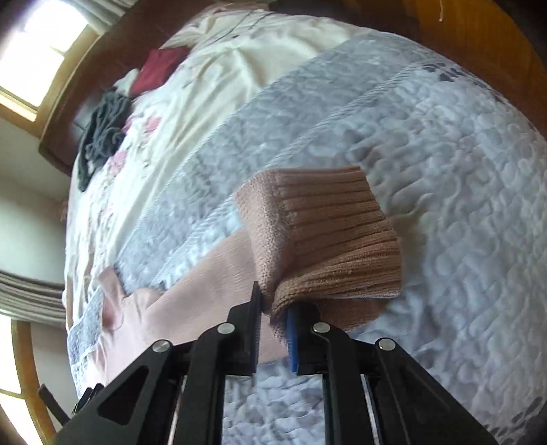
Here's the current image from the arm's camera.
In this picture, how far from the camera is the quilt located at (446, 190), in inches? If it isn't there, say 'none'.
4.9 inches.

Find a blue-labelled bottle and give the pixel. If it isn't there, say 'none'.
none

